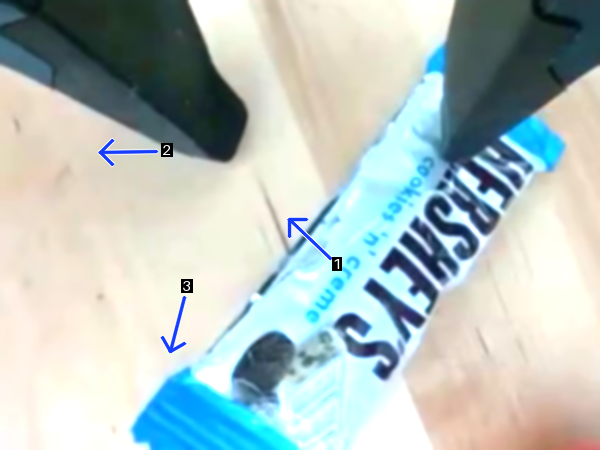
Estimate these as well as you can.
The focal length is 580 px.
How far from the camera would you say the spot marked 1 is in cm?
10.2
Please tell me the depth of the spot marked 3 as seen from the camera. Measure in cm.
9.9
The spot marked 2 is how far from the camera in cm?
10.1
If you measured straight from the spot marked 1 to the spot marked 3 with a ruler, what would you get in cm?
2.9
